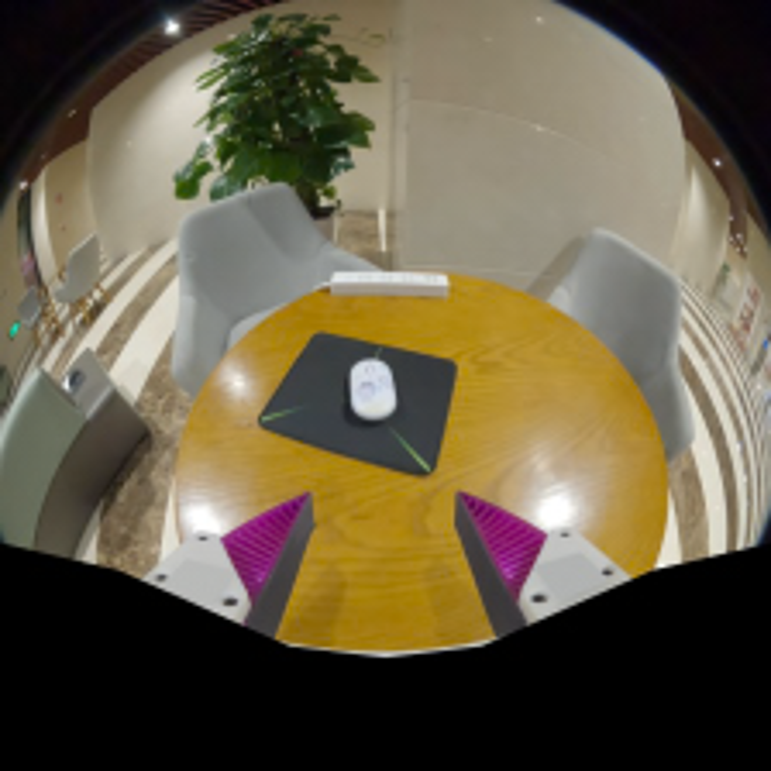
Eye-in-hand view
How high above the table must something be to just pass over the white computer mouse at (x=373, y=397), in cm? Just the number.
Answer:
2.4
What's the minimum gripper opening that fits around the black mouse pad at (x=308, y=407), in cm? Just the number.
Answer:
24.3
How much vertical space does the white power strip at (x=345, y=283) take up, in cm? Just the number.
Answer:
2.7
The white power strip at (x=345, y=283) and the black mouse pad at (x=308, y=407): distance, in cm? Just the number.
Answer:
28.8
